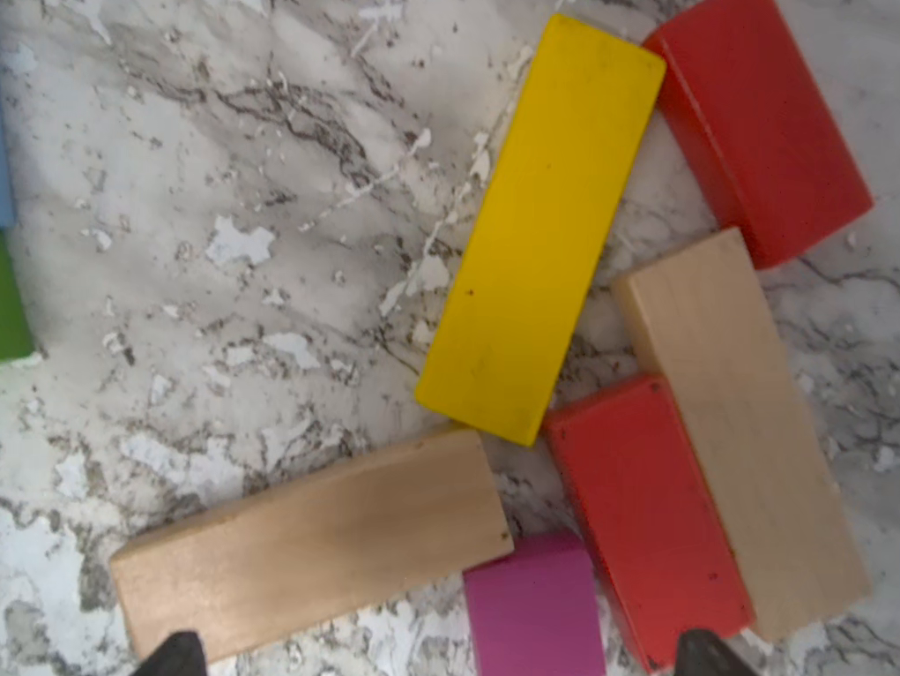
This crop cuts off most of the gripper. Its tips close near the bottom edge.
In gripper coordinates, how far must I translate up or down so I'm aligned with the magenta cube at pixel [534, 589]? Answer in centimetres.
Down: 2.4 centimetres
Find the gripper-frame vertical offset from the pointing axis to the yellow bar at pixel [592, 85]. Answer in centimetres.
Up: 7.4 centimetres
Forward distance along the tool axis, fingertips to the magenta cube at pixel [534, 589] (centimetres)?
3.7 centimetres
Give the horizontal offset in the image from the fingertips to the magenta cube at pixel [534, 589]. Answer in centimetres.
Right: 2.5 centimetres
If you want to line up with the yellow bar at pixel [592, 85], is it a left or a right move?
Right
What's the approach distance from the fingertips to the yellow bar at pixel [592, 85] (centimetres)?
8.6 centimetres
